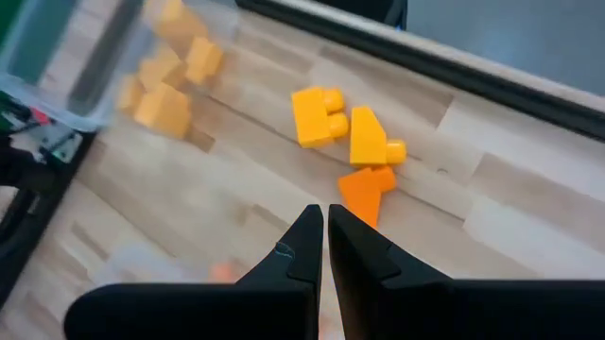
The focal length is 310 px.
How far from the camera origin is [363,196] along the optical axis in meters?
0.323

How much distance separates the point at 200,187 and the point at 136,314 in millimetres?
403

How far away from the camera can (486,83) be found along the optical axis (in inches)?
12.75

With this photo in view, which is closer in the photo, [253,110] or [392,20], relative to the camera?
[253,110]

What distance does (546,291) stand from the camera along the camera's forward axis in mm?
35

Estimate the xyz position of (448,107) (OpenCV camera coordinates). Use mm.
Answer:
(164, -67, 341)

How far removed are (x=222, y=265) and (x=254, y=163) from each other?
137 mm

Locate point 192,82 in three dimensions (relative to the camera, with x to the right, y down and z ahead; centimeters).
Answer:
(-15.1, -11.7, 42.2)

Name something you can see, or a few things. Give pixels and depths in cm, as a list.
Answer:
- orange wedge (364,192): 32.3 cm

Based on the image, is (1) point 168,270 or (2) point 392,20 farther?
(2) point 392,20

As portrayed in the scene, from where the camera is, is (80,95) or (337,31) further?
(80,95)

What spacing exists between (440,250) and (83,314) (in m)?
0.341

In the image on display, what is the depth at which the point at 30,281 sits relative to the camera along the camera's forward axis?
18.93 inches

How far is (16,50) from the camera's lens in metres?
0.356

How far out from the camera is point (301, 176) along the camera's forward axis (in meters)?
0.379

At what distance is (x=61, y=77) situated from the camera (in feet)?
1.756

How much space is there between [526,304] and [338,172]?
33.2cm

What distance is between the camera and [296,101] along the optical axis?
1.188 feet
